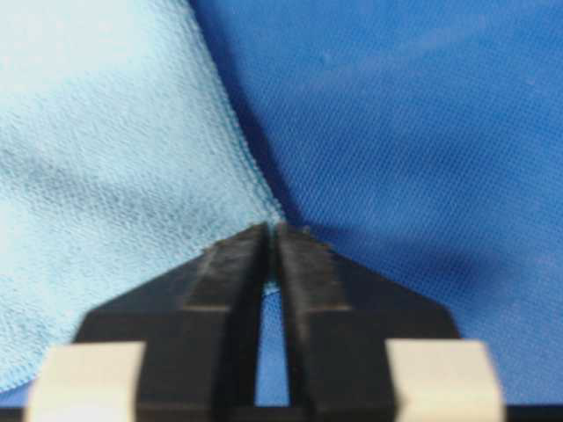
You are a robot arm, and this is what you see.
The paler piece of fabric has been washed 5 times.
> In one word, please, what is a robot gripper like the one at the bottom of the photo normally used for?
Grasping
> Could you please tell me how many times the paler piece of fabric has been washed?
5 times
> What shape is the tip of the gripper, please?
Tapered, narrowing towards the end
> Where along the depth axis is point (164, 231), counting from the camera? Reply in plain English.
170 millimeters, roughly.
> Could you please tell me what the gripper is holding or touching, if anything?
Light blue cloth
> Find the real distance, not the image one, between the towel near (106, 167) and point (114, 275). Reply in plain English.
I'd say 32 millimeters.
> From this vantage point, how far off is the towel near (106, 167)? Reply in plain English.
171 millimeters.
